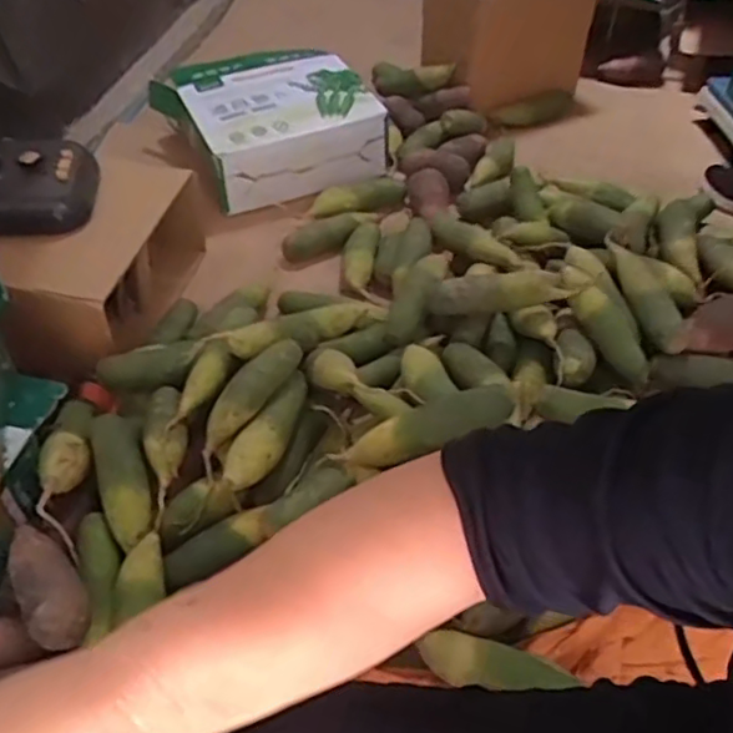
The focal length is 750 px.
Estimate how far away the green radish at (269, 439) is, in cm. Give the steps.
Opposite edges: (307, 389), (221, 481)
True size: about 16.3 cm
Size in the image = sqrt((307 - 221)^2 + (481 - 389)^2) = 126 px
Distance from the camera = focal length * true size / size in the image = 750 * 16.3 / 126 = 97.0 cm
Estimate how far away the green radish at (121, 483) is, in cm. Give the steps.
Opposite edges: (105, 413), (127, 552)
True size: about 17.3 cm
Size in the image = sqrt((127 - 105)^2 + (552 - 413)^2) = 141 px
Distance from the camera = focal length * true size / size in the image = 750 * 17.3 / 141 = 92.0 cm
